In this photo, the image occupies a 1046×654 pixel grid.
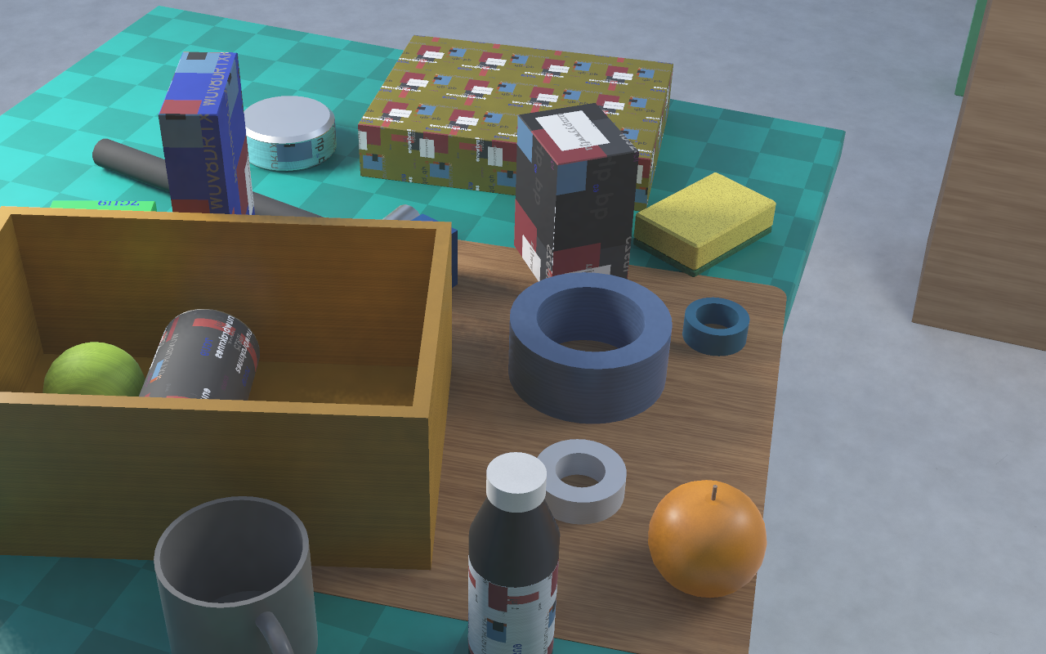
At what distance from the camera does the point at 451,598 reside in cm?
78.4

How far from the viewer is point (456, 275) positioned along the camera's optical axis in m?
1.03

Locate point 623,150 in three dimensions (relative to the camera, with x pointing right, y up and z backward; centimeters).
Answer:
(7.4, 12.8, -97.4)

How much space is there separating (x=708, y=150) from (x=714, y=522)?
0.55 meters

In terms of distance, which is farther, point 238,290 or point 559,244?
point 559,244

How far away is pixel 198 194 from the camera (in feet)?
2.96

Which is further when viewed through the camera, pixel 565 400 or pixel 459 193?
pixel 459 193

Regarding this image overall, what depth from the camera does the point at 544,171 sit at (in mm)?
984

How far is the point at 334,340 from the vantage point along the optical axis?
0.94 metres

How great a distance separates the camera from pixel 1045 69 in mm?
1901

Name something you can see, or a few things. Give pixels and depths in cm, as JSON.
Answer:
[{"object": "box", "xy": [574, 192], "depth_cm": 97.5}, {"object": "sponge", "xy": [704, 224], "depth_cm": 106.4}]

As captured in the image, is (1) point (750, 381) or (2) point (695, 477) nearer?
(2) point (695, 477)

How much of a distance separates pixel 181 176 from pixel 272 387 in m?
0.16

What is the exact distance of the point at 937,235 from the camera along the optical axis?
2.10 metres

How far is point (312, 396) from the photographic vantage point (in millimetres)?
923

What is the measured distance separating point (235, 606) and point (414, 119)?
57.2 centimetres

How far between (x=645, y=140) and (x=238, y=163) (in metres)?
0.36

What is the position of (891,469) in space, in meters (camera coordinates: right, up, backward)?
(0.530, -0.205, -1.922)
